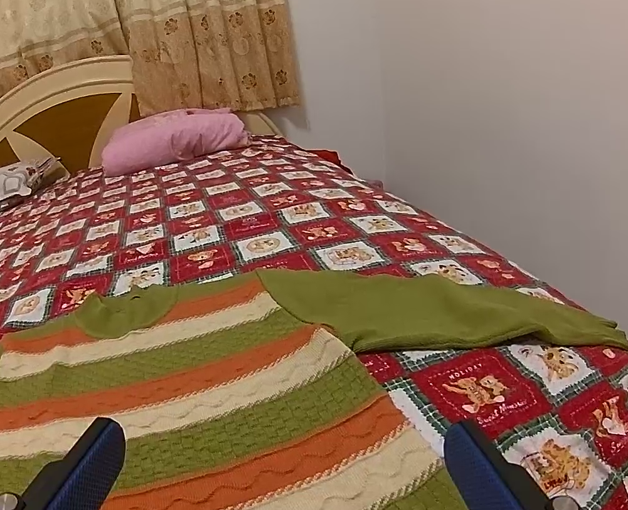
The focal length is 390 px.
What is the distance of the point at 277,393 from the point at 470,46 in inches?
60.97

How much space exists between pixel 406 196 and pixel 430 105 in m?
0.551

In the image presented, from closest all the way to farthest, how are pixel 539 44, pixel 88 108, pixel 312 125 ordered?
pixel 539 44 → pixel 88 108 → pixel 312 125

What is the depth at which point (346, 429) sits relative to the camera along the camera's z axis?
0.819ft

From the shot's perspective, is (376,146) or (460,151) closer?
(460,151)

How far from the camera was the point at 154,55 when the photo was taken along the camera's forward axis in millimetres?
1490

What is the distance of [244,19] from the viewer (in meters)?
1.577

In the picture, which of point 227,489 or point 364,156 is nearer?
point 227,489

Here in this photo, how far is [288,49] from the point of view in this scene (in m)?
1.723

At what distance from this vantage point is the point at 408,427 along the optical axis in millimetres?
244

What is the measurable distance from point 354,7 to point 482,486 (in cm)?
223.7

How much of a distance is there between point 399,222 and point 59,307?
0.550 meters

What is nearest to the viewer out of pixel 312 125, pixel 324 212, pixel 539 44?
pixel 324 212

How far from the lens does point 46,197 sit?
1.169 m

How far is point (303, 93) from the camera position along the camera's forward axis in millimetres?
1896

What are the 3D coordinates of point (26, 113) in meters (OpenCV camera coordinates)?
(-1.295, -0.724, 1.353)

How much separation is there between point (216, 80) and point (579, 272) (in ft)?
5.486

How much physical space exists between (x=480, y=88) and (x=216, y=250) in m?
1.308

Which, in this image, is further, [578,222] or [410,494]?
[578,222]

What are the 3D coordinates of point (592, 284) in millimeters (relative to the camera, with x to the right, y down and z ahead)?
(940, 59, 1060)

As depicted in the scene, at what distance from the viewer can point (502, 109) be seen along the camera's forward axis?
4.198 feet

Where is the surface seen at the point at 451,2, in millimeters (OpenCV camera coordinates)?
(584, -1074, 1301)

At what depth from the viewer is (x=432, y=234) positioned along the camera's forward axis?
62.1 centimetres
